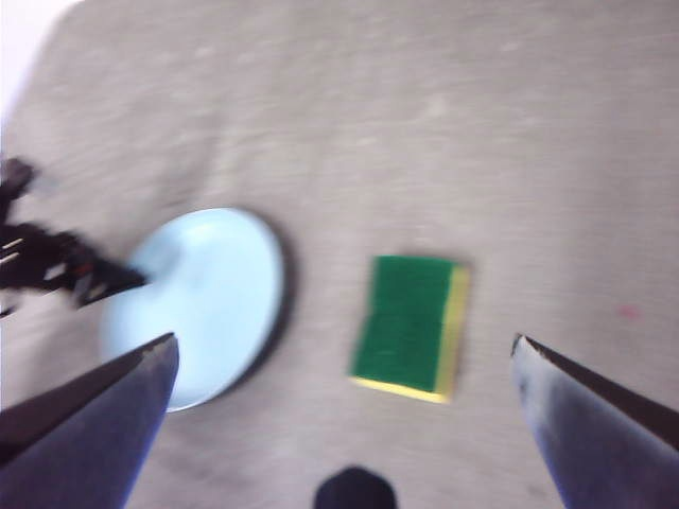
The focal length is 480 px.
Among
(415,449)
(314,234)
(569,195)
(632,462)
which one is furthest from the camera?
(314,234)

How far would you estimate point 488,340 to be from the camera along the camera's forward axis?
356 mm

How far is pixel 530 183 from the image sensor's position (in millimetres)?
392

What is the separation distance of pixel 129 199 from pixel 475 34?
442 millimetres

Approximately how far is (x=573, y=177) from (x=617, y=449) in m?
0.346

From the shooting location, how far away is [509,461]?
108 mm

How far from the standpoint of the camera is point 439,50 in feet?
1.610

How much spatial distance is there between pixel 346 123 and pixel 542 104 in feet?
0.626

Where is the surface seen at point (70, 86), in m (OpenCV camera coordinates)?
(-0.449, -0.270, 0.777)

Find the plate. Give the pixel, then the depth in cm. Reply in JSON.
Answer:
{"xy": [202, 303], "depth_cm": 47.4}

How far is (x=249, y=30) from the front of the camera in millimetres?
639

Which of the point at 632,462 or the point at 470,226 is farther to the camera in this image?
the point at 470,226

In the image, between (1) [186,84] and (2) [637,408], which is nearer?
(2) [637,408]

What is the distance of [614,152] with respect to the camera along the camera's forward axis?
37.5 cm

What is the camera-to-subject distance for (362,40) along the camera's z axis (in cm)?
54.3

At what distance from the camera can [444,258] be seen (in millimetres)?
396

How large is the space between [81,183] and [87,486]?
26.65 inches

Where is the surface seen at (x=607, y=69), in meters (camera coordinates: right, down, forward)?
(0.219, -0.155, 0.406)

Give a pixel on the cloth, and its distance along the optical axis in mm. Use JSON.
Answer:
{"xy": [410, 323], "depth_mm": 355}
